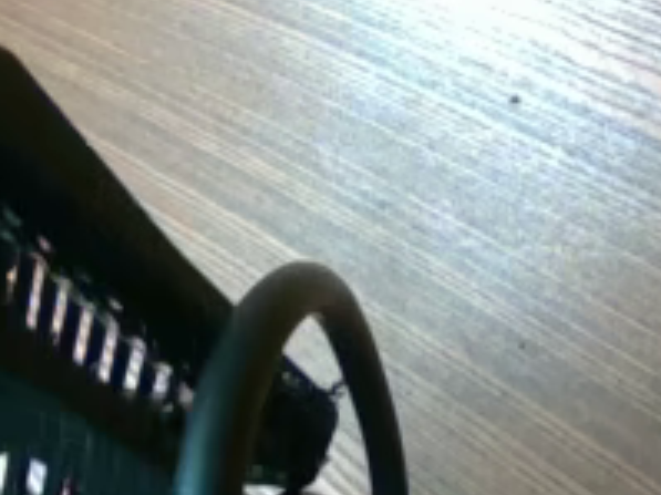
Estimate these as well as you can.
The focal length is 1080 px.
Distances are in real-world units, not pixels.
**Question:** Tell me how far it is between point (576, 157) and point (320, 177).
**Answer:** About 0.086 metres

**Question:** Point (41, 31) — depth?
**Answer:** About 0.450 metres

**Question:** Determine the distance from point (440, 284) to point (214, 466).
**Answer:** About 0.249 metres

